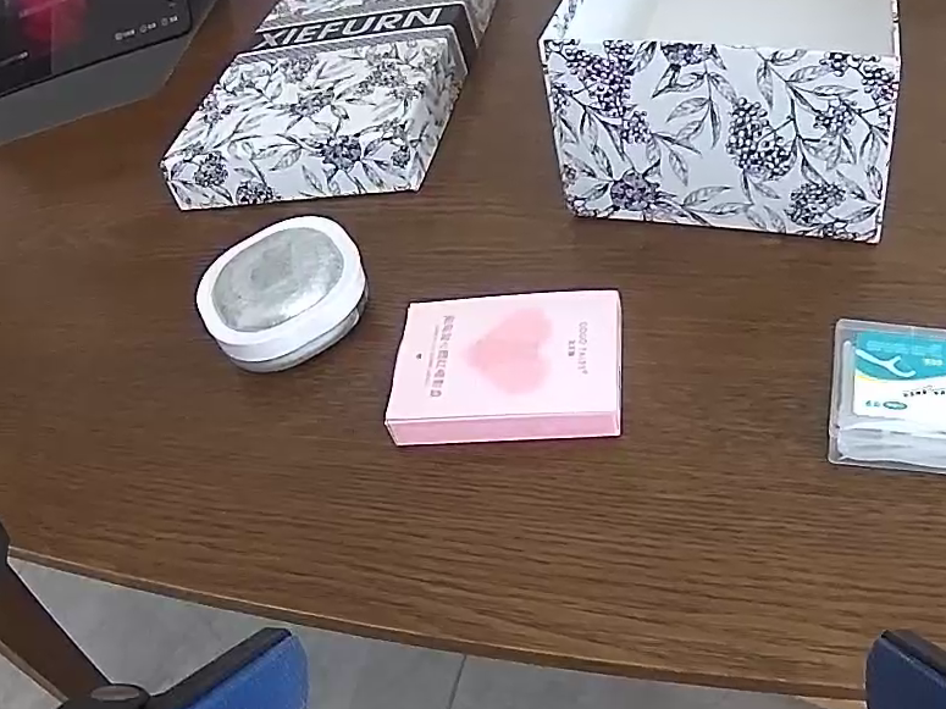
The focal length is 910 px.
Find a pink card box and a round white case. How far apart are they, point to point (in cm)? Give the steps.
Pink card box: at (507, 367), depth ≈ 36.4 cm
Round white case: at (282, 294), depth ≈ 38.8 cm
Gap across the image ≈ 11.0 cm
Depth gap = 38.8 - 36.4 = 2.4 cm
Straight-line distance = √(gap across the image² + depth gap²) = √(11.0² + 2.4²) = 11.3 cm
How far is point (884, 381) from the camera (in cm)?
32.7
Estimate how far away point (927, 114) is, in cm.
46.8
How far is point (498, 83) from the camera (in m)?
0.54
